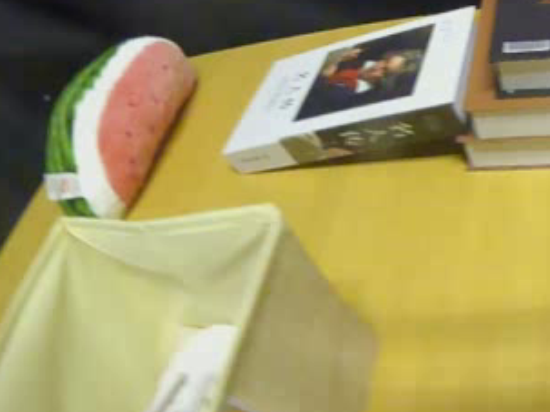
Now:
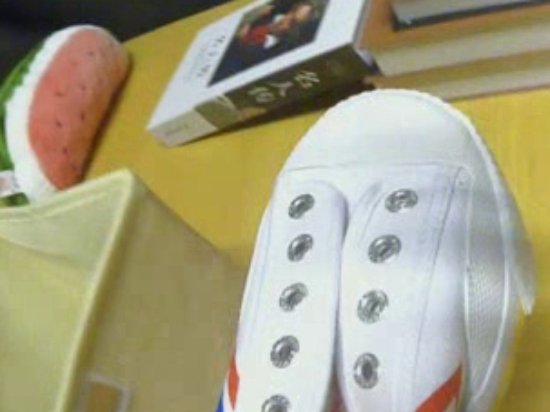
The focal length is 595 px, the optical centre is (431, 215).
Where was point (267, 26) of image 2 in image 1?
[357, 70]
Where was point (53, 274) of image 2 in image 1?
[135, 288]
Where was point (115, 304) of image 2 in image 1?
[256, 335]
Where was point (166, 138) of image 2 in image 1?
[239, 164]
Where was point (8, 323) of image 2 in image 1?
[82, 332]
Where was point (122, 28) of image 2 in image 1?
[190, 43]
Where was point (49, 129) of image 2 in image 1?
[119, 139]
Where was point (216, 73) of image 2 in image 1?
[302, 109]
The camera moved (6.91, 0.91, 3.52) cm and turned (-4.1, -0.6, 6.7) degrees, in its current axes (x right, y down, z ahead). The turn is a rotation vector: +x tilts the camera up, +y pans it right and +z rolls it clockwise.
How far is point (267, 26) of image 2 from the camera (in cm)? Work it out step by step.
Same point in image 1: (357, 70)
Lens distortion: too large to triangulate
Depth ≈ 53.3 cm
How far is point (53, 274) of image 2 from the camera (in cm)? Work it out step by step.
Same point in image 1: (135, 288)
Lens distortion: too large to triangulate
Depth ≈ 37.0 cm
